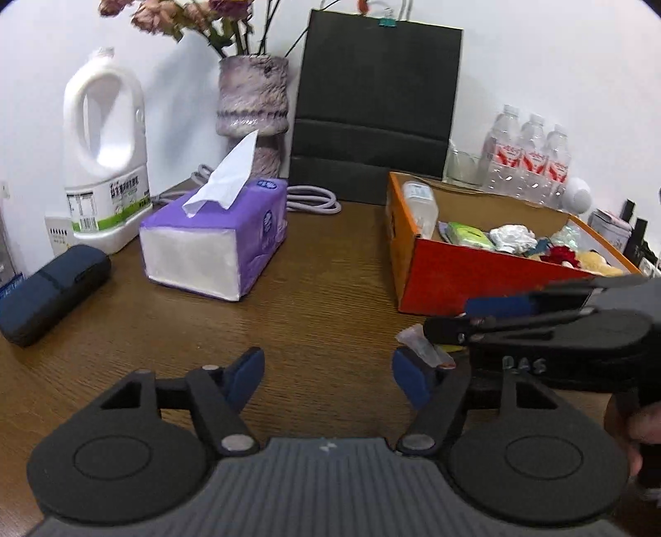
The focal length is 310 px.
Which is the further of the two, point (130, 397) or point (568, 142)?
point (568, 142)

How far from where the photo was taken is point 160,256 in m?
0.235

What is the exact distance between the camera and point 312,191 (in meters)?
0.479

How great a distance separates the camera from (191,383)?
0.275ft

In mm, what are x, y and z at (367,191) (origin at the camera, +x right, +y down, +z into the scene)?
(62, -142, 491)

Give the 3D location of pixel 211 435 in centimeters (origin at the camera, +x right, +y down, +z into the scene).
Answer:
(-2.7, 3.6, 6.1)

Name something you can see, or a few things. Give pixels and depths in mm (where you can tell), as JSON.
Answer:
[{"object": "clear wrapper", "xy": [421, 345]}, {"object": "white jug", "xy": [107, 165], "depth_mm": 259}, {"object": "purple tissue box", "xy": [215, 243], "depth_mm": 220}, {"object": "orange-red cardboard box", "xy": [454, 272], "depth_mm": 229}, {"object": "dark case", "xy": [49, 289]}, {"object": "vase", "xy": [252, 99], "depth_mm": 432}]

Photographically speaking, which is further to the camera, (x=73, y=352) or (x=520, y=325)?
(x=73, y=352)

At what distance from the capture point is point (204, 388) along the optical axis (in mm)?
81

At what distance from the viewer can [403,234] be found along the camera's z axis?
263 millimetres

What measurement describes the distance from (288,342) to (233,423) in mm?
152

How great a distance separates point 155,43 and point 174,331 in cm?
69.6

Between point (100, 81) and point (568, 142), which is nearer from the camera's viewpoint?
point (100, 81)

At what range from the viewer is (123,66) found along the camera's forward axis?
0.743 ft

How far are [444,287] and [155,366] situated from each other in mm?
225

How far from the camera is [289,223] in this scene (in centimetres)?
39.6

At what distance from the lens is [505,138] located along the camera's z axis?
47.2 centimetres

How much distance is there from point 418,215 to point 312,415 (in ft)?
0.832
